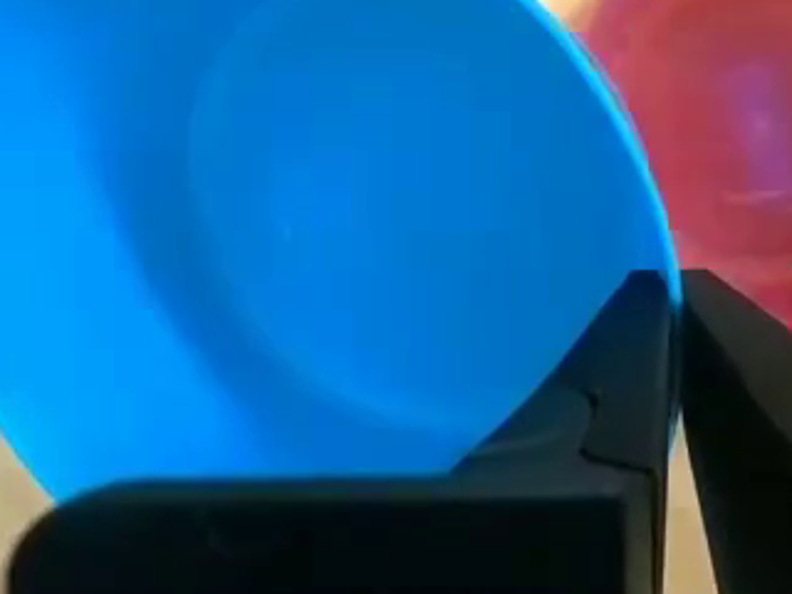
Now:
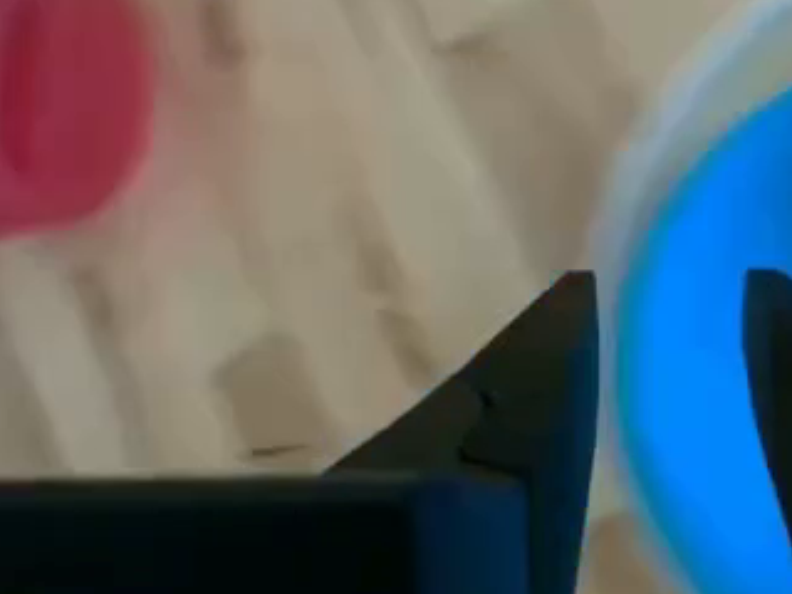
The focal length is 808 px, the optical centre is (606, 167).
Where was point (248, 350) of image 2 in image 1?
hidden
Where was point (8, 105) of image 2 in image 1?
out of view
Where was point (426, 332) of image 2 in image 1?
hidden
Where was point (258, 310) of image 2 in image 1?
hidden
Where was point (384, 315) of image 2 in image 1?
hidden
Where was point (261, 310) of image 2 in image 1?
hidden
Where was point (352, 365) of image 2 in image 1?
hidden
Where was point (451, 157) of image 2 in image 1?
hidden
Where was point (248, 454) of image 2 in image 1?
hidden
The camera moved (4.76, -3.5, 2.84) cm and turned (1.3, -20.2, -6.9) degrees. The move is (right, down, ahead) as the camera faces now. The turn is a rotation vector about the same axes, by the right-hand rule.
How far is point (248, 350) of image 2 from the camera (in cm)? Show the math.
In image 1: hidden, so can't triangulate
Depth by eye ≈ 27.6 cm
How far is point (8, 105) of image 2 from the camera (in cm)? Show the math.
In image 1: out of view, so can't triangulate
Depth by eye ≈ 31.8 cm
